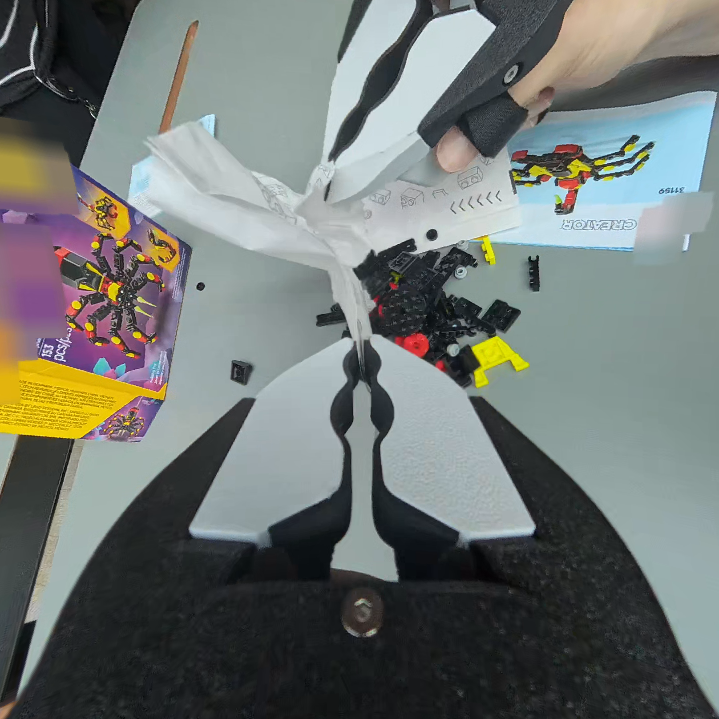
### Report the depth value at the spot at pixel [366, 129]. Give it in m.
Estimated at 0.159 metres.

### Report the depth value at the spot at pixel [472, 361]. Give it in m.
Estimated at 0.210 metres.

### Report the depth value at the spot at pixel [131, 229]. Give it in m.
Estimated at 0.305 metres.

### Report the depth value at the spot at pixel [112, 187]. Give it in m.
Estimated at 0.467 metres.

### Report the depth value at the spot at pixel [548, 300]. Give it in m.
Estimated at 0.212 metres.

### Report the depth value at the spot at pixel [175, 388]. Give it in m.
Estimated at 0.314 metres.

